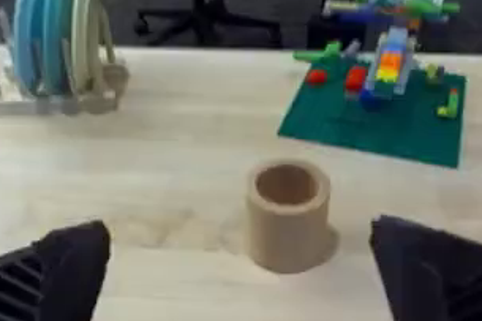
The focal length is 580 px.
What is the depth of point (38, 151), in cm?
52.3
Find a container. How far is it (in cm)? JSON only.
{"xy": [288, 214], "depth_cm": 37.1}
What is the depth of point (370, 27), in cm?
56.3
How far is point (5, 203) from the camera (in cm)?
46.9
